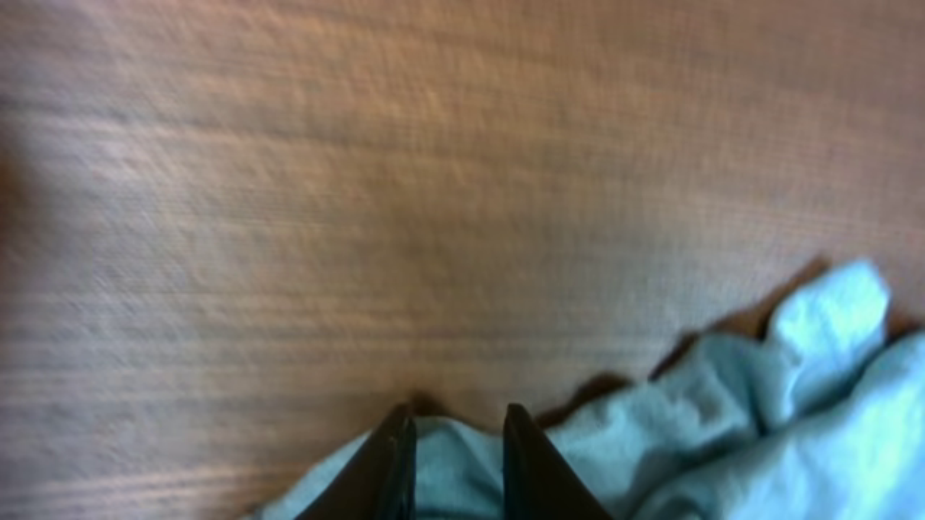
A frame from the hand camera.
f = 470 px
Estimate the straight-line distance from the gripper tips to the blue cloth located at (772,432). Reply in plain English.
The gap from the gripper tips to the blue cloth is around 8.4 centimetres.
